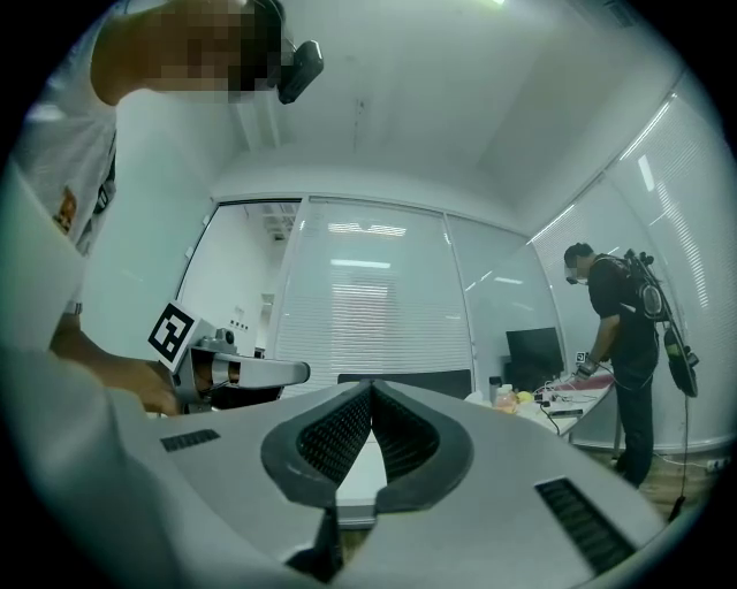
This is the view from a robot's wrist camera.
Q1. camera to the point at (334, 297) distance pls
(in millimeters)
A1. 1073 mm

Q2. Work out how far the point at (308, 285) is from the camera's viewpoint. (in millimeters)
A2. 1077 mm

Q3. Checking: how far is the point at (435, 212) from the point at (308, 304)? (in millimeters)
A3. 1414 mm

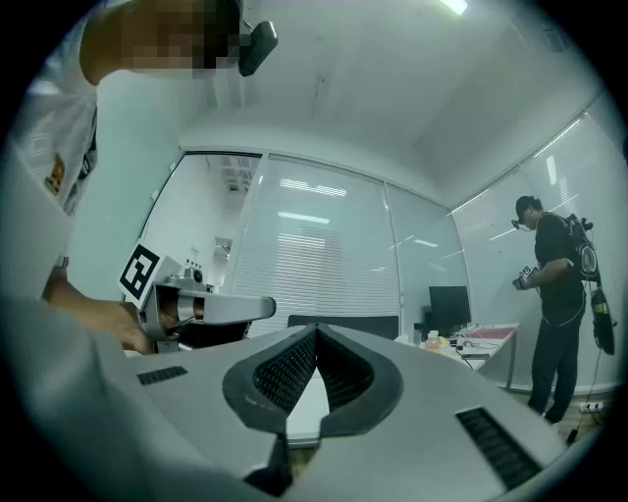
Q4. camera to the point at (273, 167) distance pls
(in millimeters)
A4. 1240 mm

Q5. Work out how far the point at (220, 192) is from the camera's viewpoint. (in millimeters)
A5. 2547 mm

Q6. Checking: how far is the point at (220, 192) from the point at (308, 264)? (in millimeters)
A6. 2721 mm

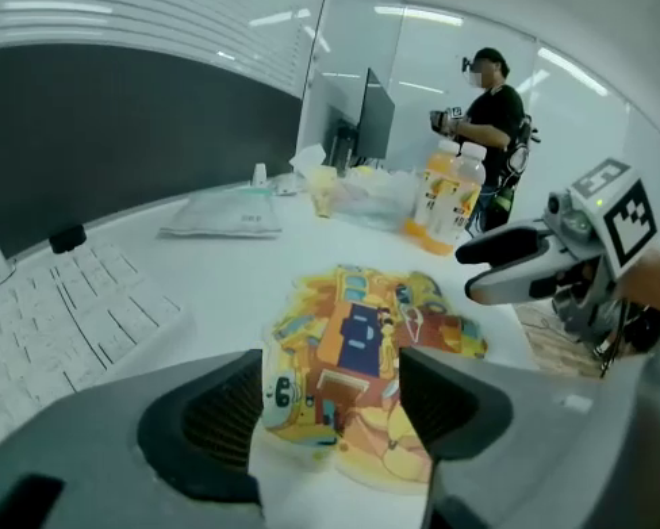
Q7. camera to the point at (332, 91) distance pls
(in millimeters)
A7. 689 mm

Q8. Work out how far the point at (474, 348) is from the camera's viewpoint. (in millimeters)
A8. 171 mm

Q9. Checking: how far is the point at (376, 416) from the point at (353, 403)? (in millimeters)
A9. 17 mm

